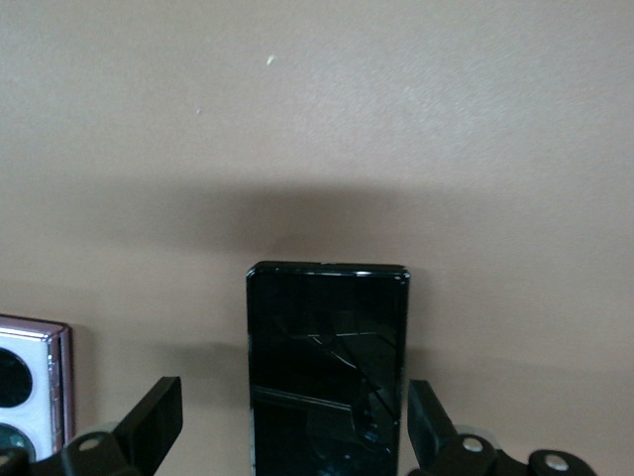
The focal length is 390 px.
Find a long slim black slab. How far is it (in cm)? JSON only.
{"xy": [327, 368], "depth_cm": 16.9}
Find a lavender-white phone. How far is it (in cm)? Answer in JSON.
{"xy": [30, 381], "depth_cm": 18.0}
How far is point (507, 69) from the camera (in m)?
0.149
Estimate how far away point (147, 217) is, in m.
0.173
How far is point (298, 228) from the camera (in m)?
0.169
